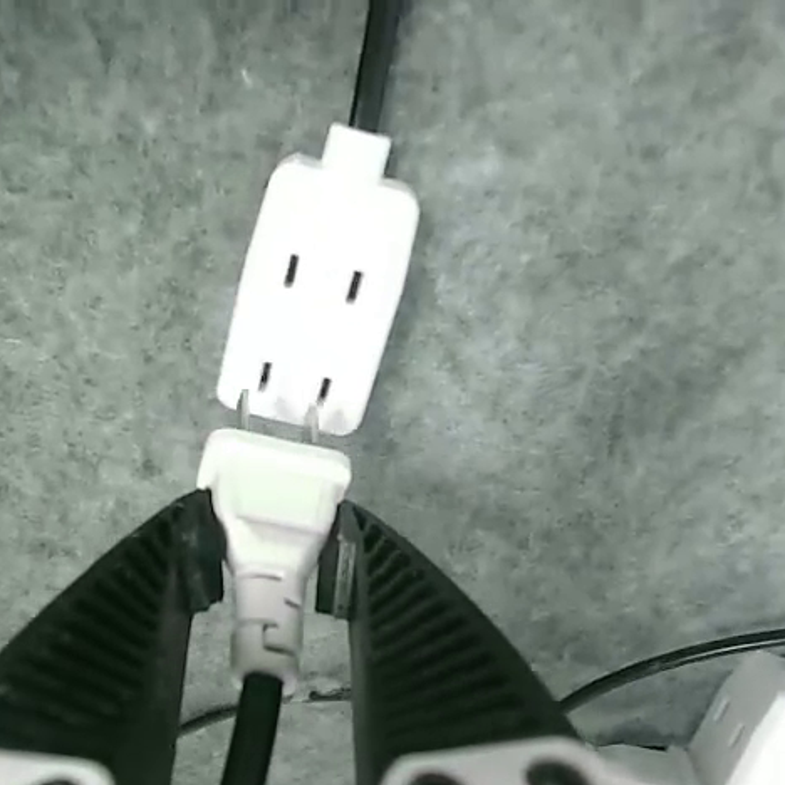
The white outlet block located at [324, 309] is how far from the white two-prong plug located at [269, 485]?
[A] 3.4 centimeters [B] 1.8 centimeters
[A] 3.4 centimeters
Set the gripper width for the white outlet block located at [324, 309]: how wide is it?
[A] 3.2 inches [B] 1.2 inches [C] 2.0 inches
[B] 1.2 inches
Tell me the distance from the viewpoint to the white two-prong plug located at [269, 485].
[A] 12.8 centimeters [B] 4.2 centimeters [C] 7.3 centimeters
[A] 12.8 centimeters
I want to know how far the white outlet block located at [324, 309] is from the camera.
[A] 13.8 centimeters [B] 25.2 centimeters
[A] 13.8 centimeters
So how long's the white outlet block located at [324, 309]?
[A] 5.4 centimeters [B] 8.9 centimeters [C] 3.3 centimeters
[A] 5.4 centimeters
